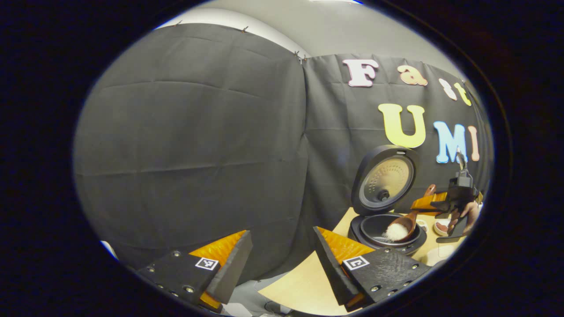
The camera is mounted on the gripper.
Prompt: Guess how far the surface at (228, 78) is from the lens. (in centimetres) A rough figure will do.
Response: About 55 cm

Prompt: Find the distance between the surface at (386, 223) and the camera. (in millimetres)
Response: About 349 mm

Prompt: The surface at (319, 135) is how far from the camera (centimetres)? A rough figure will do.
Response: About 94 cm

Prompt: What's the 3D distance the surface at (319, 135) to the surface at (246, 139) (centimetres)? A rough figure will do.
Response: About 53 cm

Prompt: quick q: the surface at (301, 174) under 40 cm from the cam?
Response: No

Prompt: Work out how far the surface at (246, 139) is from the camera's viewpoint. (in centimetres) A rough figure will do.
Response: About 65 cm

